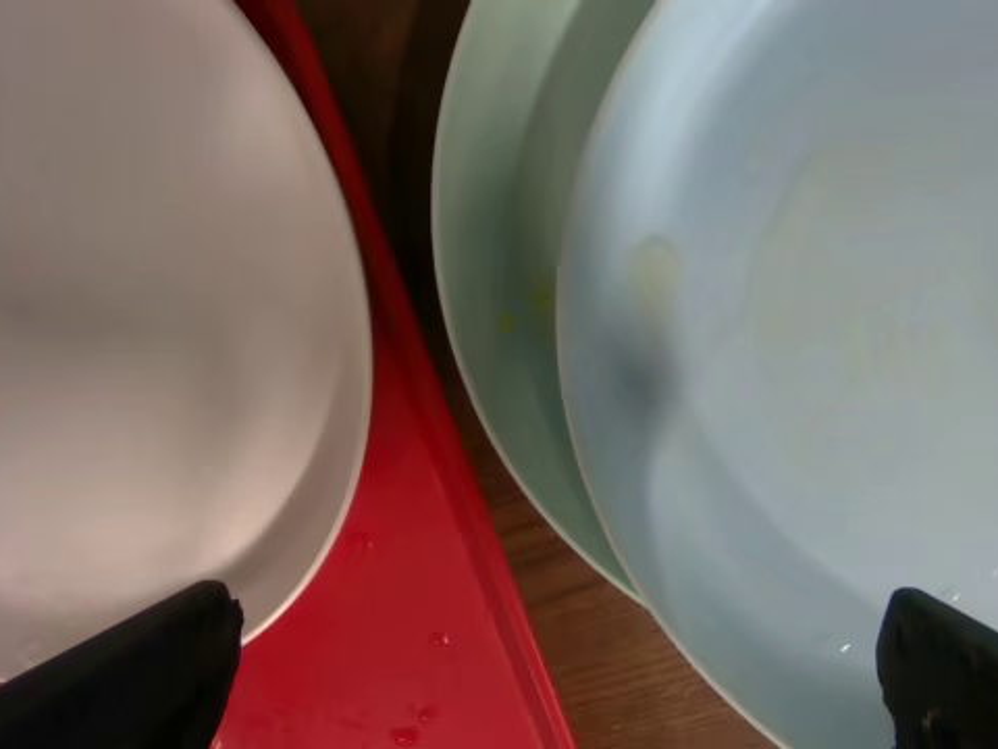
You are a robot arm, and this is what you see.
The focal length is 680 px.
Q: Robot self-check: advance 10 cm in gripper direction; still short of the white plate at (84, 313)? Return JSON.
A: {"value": false}
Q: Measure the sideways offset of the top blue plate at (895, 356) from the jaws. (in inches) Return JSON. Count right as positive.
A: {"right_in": 2.7}
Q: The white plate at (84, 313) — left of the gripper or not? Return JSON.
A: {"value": true}
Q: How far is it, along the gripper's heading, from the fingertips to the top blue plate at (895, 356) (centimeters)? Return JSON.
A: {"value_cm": 5.5}
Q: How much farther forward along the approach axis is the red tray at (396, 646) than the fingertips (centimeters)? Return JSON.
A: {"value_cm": 5.7}
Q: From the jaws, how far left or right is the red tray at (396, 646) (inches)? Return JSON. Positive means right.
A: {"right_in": -1.6}
